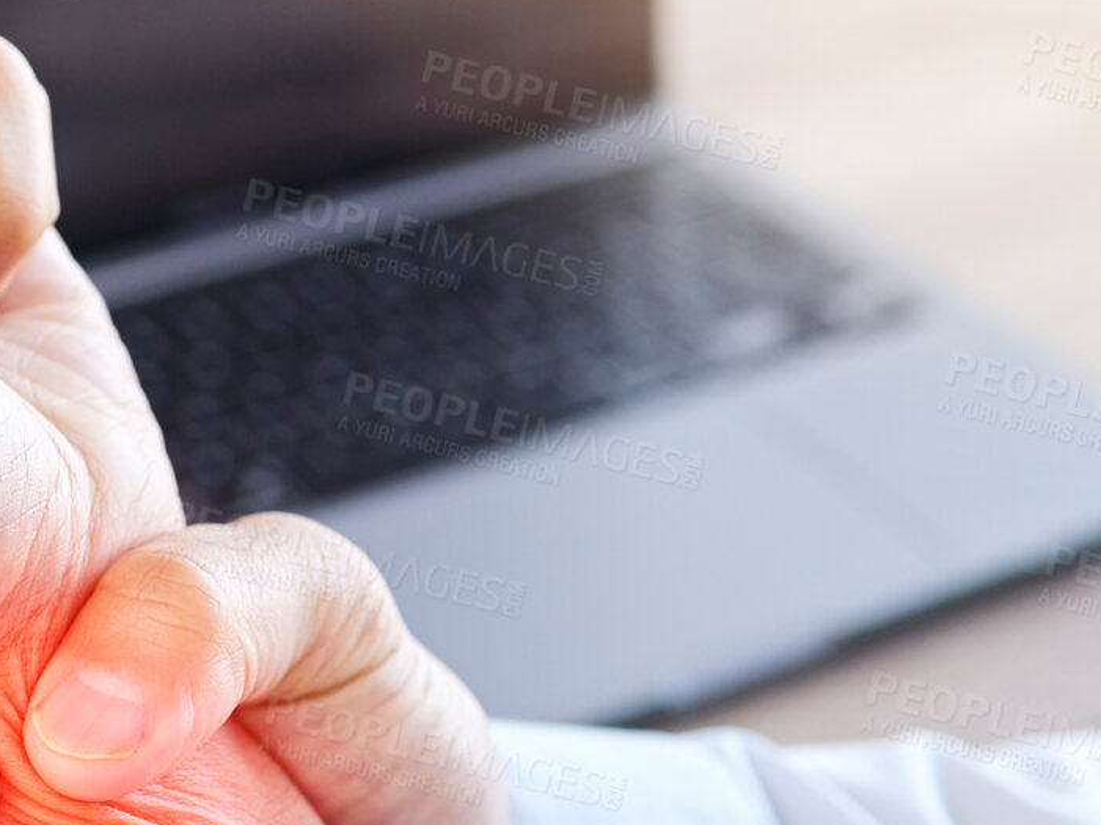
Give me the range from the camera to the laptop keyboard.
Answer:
67.8 cm
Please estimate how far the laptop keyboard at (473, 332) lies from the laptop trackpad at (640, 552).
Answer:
8.7 cm
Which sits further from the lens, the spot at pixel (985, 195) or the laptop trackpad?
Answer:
The spot at pixel (985, 195)
